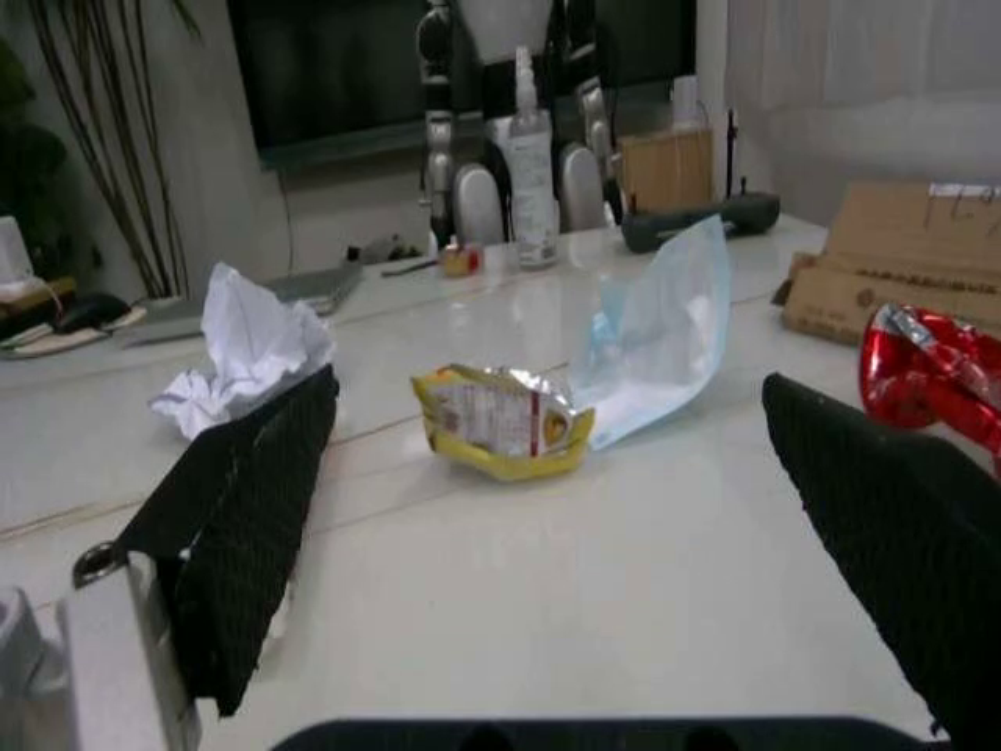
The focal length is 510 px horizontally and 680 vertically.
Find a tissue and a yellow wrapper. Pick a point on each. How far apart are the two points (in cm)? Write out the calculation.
Tissue: at (266, 344), depth ≈ 47.0 cm
Yellow wrapper: at (498, 421), depth ≈ 29.5 cm
Offset across the image ≈ 21.9 cm
Depth offset = 47.0 − 29.5 = 17.5 cm
Distance = √(offset across the image² + depth offset²) = √(21.9² + 17.5²) = 28.0 cm
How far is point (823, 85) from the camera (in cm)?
148.5
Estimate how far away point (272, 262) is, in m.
2.56
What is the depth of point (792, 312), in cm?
41.6
